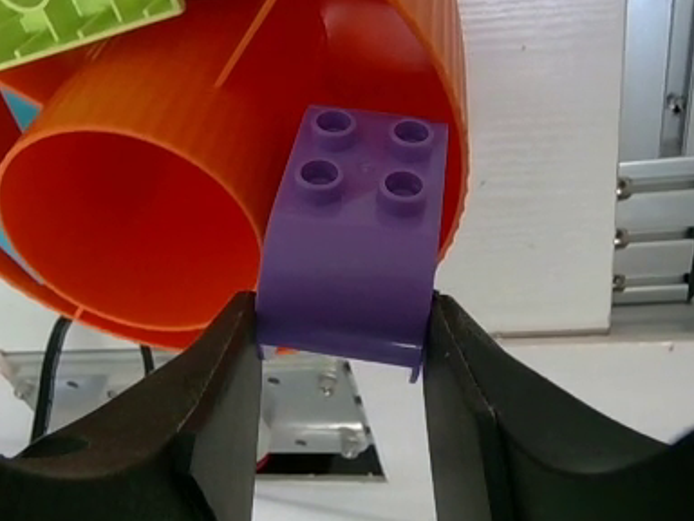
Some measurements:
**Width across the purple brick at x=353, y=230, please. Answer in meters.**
I'd put it at 0.033 m.

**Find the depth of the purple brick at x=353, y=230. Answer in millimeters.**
Roughly 137 mm.

